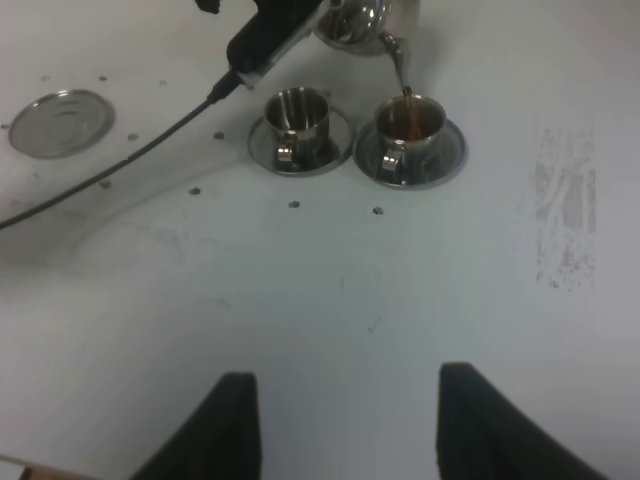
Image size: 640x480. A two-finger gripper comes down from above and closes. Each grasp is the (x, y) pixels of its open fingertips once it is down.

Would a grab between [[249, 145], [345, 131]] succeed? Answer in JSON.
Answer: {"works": true}

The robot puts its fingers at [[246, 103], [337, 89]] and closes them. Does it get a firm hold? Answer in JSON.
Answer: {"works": false, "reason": "misses"}

